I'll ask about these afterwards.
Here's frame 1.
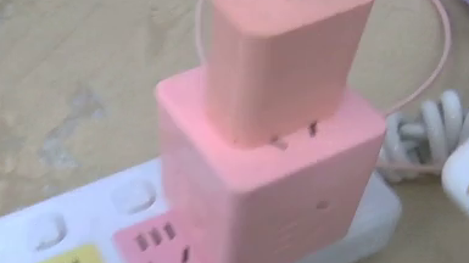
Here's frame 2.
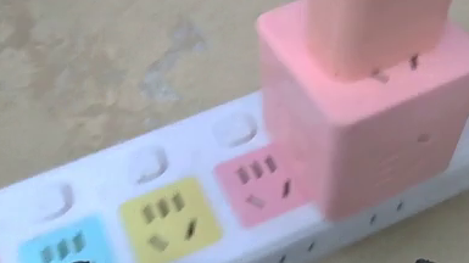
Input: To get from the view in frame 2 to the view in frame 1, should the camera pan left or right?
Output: Right.
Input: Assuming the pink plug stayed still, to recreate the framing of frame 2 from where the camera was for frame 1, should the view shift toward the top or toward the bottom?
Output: Toward the bottom.
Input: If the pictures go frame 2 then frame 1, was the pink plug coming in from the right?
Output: Yes.
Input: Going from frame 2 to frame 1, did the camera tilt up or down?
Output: Up.
